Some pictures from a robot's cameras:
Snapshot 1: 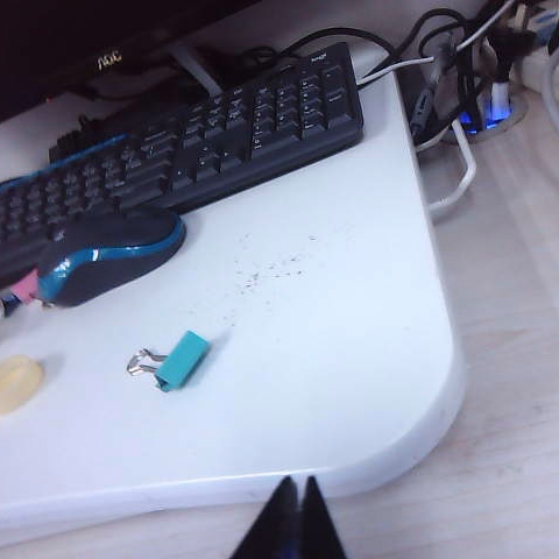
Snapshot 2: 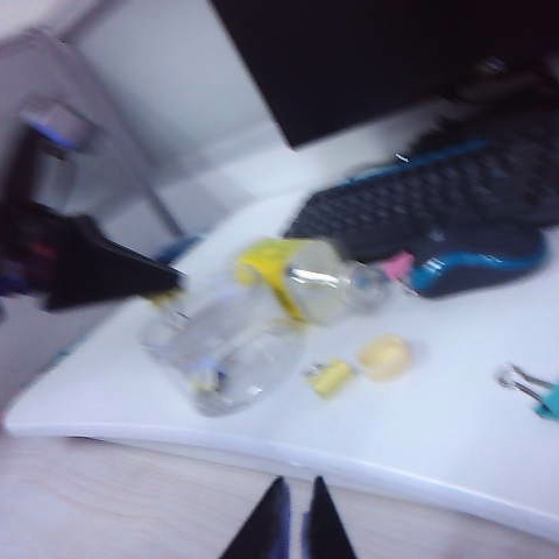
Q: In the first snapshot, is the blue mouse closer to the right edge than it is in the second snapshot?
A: no
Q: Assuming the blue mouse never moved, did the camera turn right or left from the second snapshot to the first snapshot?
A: right
